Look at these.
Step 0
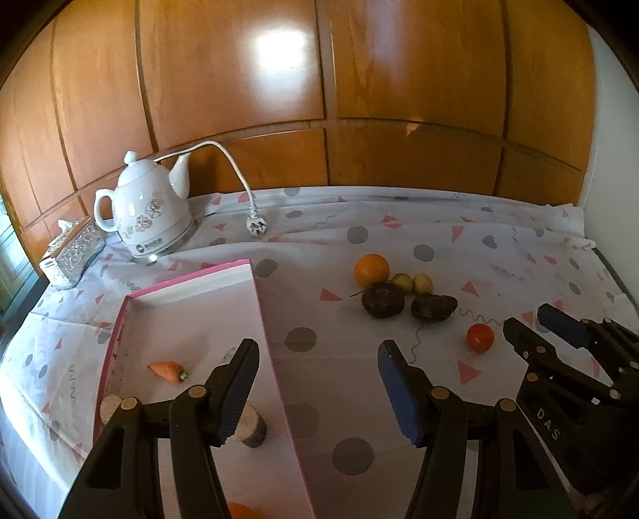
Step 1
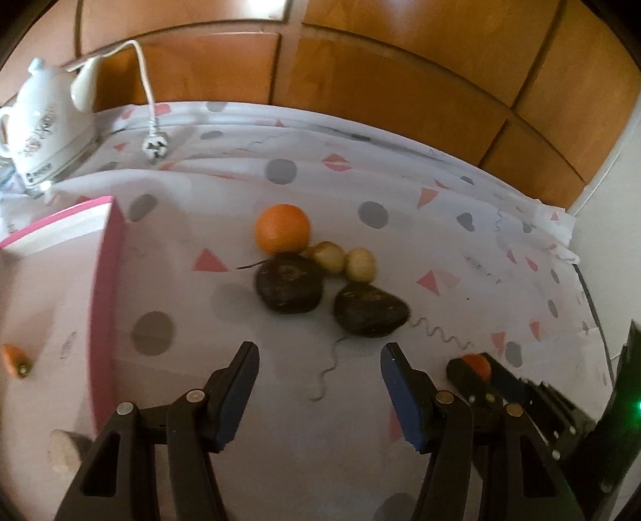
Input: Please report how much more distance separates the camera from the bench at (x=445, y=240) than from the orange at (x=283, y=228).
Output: 86 mm.
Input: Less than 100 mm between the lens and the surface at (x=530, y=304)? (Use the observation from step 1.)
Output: No.
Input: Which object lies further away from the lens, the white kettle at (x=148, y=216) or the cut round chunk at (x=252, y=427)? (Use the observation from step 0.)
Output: The white kettle.
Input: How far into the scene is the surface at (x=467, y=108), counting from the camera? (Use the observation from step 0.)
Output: 324 mm.
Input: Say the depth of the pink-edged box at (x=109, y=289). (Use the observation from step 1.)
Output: 124 mm.
